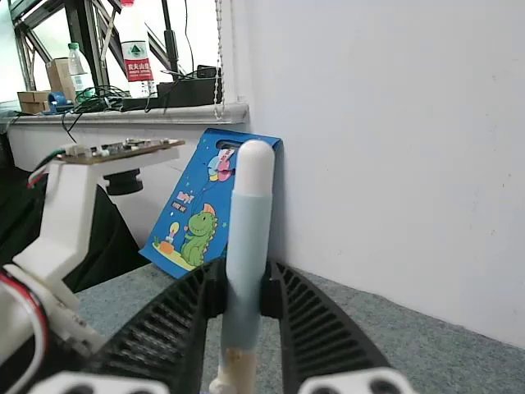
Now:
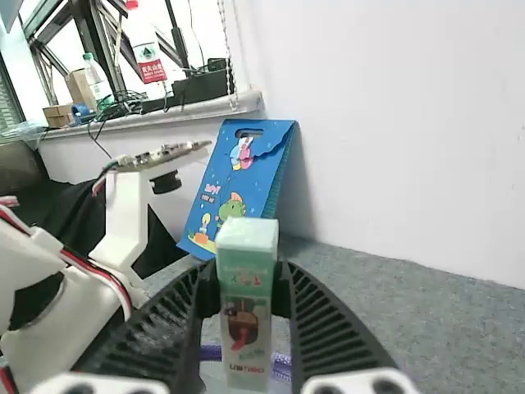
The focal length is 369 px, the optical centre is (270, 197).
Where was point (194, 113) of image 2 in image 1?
[176, 118]
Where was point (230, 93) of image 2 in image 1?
[216, 102]
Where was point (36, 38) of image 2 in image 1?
[23, 20]
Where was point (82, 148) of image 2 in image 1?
[53, 138]
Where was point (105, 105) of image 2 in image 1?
[84, 97]
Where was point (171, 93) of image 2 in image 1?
[155, 95]
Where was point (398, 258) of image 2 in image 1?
[368, 292]
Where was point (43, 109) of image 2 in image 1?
[18, 93]
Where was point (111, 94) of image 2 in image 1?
[92, 88]
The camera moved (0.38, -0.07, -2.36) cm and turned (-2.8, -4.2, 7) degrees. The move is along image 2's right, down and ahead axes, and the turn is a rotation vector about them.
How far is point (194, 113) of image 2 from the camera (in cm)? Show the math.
In image 1: (176, 118)
Lens distortion: small
Corrected for the turn = (176, 118) rotated by (2.8, 4.2, -7) degrees = (194, 111)
Shift in y = 111 - 113 = -2 px, too small to triangulate
Depth: about 82.8 cm
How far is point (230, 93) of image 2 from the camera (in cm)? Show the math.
In image 1: (216, 102)
Lens distortion: small
Corrected for the turn = (216, 102) rotated by (2.8, 4.2, -7) degrees = (230, 89)
Shift in y = 89 - 93 = -4 px, too small to triangulate
Depth: about 74.3 cm
